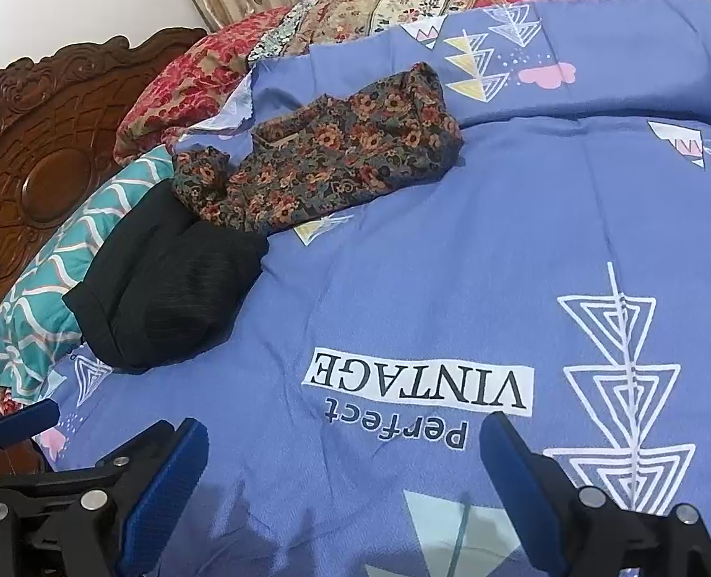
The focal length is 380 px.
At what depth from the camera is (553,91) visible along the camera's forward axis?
409 mm

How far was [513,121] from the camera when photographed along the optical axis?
17.15 inches

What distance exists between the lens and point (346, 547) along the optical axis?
0.650 ft

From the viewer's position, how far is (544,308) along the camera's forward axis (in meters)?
0.266

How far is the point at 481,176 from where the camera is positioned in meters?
0.399

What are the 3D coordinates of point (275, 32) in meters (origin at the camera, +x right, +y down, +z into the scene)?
(-0.166, -0.568, 0.690)

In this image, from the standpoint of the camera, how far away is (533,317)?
26.5 centimetres

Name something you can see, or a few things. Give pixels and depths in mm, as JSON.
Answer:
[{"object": "blue printed bedsheet", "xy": [463, 268], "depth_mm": 324}, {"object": "floral garment", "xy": [327, 158], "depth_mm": 519}, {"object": "black garment", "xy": [171, 294], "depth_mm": 381}]

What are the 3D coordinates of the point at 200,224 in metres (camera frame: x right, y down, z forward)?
(-0.204, -0.088, 0.473)

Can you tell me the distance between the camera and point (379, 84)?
496mm

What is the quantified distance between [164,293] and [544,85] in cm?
54.2

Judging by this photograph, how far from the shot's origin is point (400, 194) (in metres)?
0.431

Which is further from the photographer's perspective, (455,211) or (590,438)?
(455,211)

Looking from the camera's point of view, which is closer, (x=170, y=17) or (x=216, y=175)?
(x=216, y=175)

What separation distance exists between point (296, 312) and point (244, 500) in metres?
0.185

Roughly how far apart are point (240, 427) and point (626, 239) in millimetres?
375

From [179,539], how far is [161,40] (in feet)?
4.266

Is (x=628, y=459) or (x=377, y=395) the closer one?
(x=628, y=459)
